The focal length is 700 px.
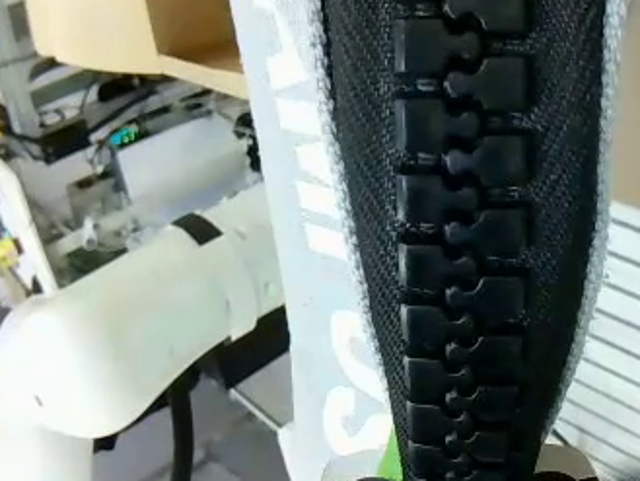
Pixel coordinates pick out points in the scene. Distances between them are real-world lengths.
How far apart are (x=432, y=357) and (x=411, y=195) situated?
20mm

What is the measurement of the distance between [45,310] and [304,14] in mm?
501

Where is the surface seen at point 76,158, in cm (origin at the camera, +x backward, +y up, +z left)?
(-220.3, 26.0, 79.1)

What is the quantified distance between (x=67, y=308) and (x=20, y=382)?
73mm

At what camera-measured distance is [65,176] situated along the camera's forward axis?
86.52 inches

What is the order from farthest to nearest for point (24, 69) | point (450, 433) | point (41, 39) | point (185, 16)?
point (24, 69), point (41, 39), point (185, 16), point (450, 433)

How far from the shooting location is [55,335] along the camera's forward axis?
502 millimetres

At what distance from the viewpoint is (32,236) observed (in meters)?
2.14

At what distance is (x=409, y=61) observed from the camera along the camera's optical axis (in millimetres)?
63

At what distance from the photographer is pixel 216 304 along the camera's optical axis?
58.2cm

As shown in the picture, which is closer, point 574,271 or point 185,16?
point 574,271

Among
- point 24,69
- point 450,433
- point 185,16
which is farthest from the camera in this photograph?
point 24,69

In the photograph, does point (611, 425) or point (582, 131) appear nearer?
point (582, 131)

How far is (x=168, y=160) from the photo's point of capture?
223.7 cm

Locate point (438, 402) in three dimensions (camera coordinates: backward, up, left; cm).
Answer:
(-8.1, -1.9, -1.4)

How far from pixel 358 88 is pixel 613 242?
491 millimetres

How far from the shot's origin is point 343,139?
71mm

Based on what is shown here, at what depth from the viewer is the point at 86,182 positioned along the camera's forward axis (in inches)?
89.33

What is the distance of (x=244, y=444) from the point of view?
3712 millimetres

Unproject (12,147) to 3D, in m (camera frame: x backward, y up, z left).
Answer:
(-2.042, 0.281, 0.953)

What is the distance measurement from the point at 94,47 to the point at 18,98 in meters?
1.60

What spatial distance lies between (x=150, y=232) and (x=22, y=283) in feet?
1.97

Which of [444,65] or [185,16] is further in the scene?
[185,16]
